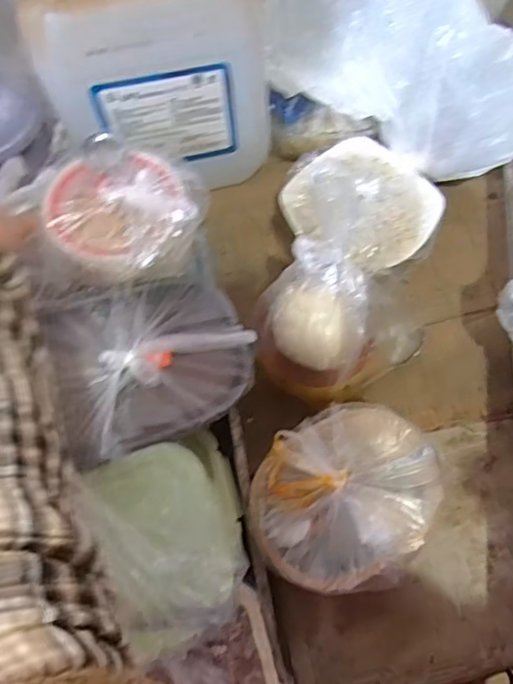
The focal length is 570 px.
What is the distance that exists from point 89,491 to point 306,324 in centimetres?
23.2

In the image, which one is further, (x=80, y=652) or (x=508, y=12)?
(x=508, y=12)

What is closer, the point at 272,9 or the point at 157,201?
the point at 157,201

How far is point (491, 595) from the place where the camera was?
1.776 feet

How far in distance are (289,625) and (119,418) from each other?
0.260 metres

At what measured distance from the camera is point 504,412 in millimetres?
614

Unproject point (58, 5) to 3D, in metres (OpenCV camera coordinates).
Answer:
(-0.162, -0.278, 0.477)

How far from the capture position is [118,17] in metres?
0.485

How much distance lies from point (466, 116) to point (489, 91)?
0.034m

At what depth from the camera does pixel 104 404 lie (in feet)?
1.574

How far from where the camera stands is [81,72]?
1.701 feet

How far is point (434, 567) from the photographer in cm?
55.8

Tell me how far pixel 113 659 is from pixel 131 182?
40.6 centimetres

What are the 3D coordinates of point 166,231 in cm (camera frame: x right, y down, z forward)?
(-7.9, -9.8, 50.9)

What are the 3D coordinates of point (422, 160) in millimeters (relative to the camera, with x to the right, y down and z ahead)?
(198, -216, 658)

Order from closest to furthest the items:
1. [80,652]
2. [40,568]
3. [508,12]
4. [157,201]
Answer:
[80,652], [40,568], [157,201], [508,12]

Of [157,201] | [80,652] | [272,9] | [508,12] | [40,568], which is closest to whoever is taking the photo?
[80,652]

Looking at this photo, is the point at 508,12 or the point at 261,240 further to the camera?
the point at 508,12

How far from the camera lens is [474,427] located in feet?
1.994

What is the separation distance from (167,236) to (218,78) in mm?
179

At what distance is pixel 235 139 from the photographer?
633mm

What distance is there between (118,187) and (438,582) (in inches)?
19.23

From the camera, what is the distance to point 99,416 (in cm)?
47.6
